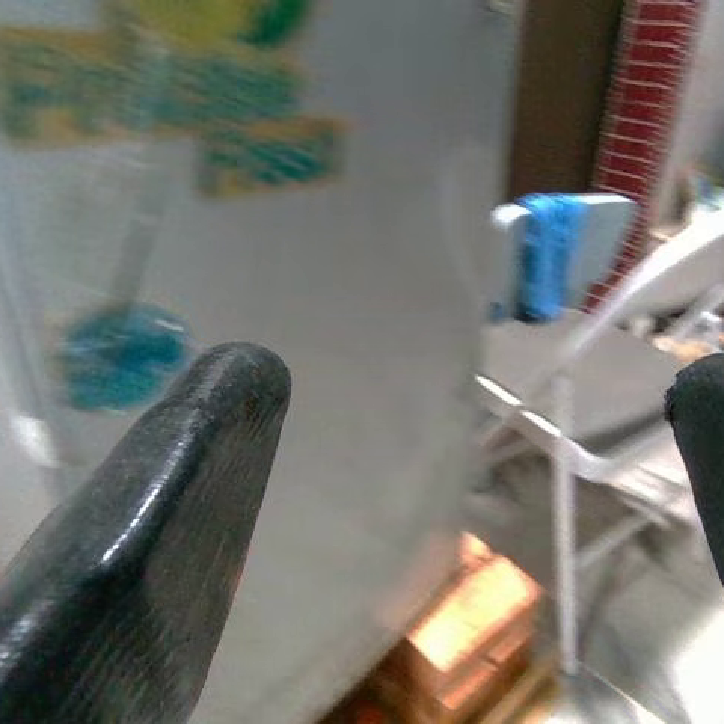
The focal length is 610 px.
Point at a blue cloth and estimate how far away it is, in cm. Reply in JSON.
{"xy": [558, 217], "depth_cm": 98.1}
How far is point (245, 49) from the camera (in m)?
0.310
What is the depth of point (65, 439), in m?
0.315
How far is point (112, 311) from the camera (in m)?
0.307
